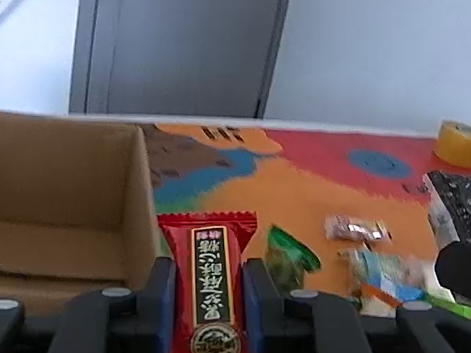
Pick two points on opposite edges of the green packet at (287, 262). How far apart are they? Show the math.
Actual size: about 3.9 cm
Edge pixels: (266, 243), (304, 278)
Size in pixels = sqrt((304 - 266)^2 + (278 - 243)^2) = 52 px
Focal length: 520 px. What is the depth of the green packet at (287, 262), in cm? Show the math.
Depth = focal length * actual size / size in pixels = 520 * 3.9 / 52 = 39.0 cm
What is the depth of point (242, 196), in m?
0.516
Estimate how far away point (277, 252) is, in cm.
37.1
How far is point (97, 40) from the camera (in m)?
1.913
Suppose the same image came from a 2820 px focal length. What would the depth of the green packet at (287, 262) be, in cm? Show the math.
Depth = focal length * actual size / size in pixels = 2820 * 3.9 / 52 = 211.5 cm
